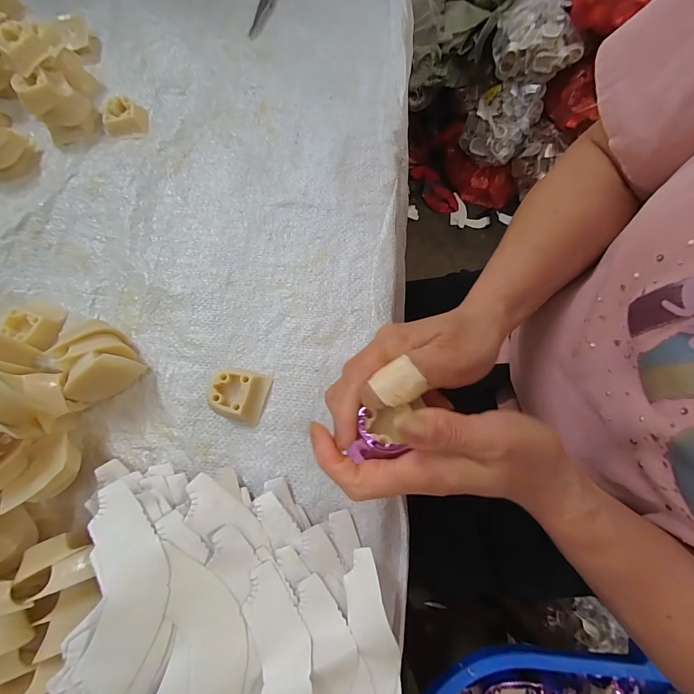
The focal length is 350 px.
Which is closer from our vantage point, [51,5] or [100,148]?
[100,148]

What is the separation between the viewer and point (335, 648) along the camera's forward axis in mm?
214

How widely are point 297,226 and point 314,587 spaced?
0.281 m

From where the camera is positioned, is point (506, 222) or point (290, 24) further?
point (506, 222)

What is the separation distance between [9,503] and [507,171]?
1280mm

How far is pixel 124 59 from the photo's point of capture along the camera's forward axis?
378 mm

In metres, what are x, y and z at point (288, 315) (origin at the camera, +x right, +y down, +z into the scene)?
(-0.049, -0.027, 0.295)

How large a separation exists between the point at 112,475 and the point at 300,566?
13.7 cm

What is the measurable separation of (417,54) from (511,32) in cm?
26.5

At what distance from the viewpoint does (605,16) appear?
80.4cm

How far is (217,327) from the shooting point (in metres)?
0.293

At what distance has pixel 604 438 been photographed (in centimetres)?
22.6

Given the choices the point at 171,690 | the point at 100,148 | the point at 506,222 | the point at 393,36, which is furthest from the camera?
the point at 506,222

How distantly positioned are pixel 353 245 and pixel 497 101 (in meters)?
0.957

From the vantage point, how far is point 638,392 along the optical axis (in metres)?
0.200

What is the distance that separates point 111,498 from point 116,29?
0.492 metres

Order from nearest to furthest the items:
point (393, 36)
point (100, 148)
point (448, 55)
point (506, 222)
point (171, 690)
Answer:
point (171, 690)
point (100, 148)
point (393, 36)
point (448, 55)
point (506, 222)

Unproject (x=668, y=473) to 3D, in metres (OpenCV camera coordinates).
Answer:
(0.172, 0.068, 0.188)

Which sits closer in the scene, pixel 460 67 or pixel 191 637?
pixel 191 637

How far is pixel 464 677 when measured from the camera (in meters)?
0.297

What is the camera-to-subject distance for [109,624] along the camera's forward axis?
19.1 cm

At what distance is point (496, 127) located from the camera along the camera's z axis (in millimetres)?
972

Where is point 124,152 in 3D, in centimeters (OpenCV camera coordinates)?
(-21.2, -18.5, 33.4)
